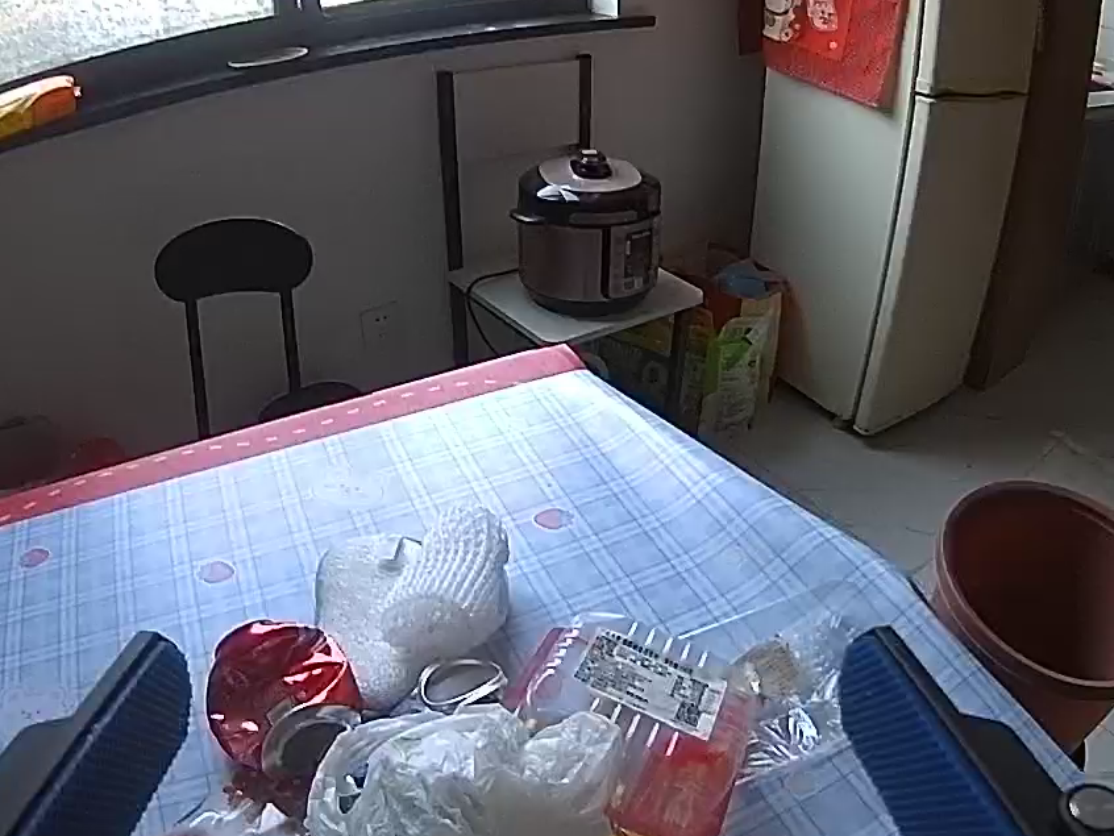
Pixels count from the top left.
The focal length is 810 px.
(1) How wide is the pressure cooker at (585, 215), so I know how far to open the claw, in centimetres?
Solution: Approximately 25.3 cm.
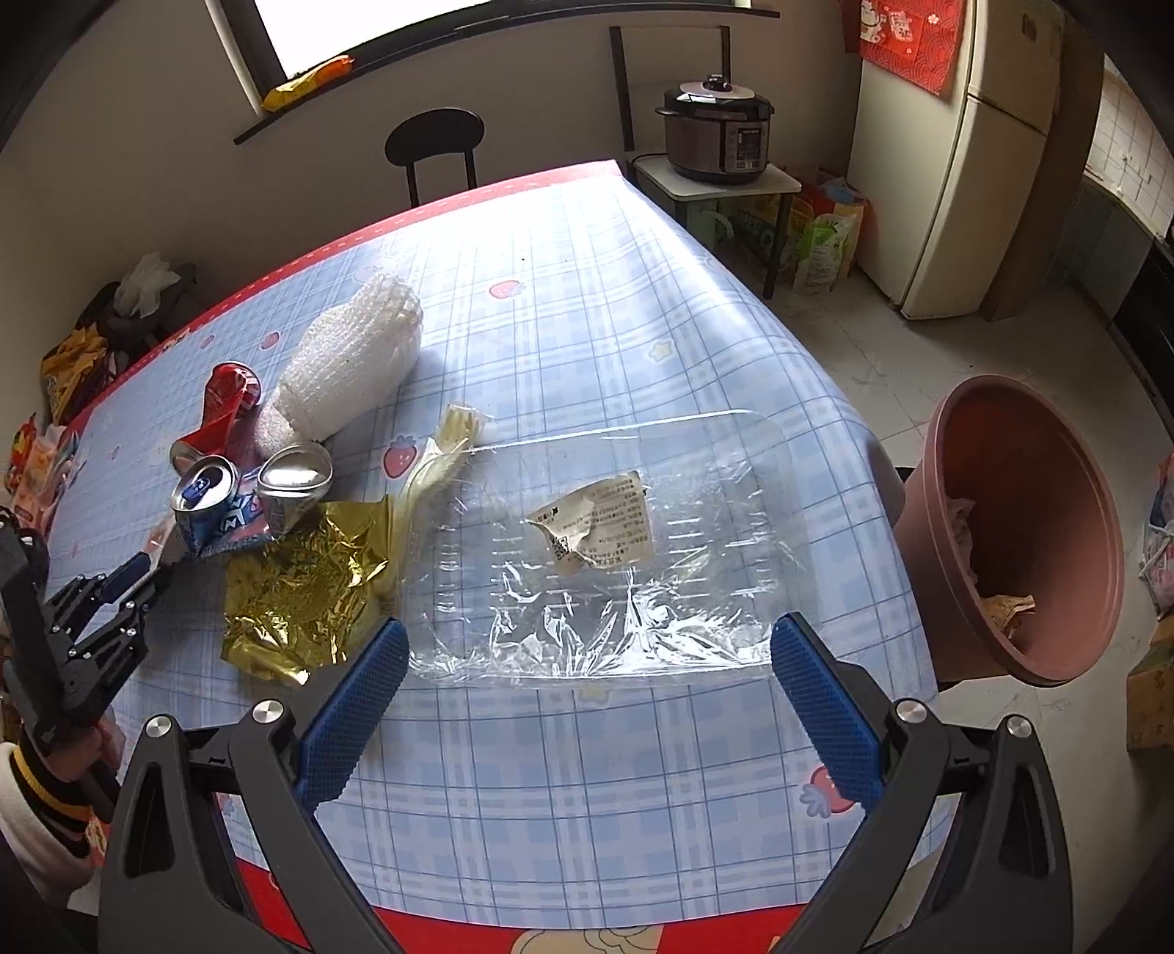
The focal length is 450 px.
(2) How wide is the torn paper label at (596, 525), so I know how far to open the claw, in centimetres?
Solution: Approximately 4.7 cm.
